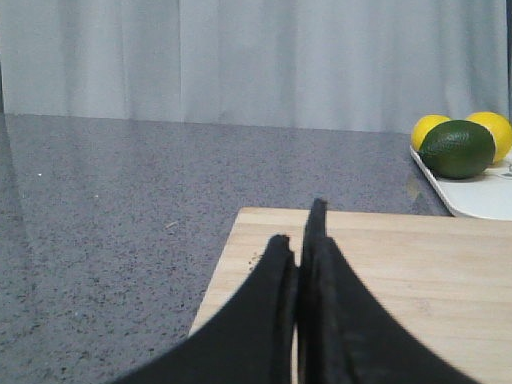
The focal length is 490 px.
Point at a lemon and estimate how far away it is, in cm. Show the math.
Pixel: (500, 127)
Endpoints: (483, 112), (507, 151)
Size in the image = √((507 - 483)² + (151 - 112)²) = 46 px
Physical size ≈ 5.8 cm
Distance = focal length × physical size / size in the image = 490 × 5.8 / 46 = 61.8 cm
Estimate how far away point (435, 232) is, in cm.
38.6
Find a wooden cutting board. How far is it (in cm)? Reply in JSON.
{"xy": [484, 291], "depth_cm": 30.4}
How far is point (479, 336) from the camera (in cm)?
26.1
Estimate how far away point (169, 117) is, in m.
0.787
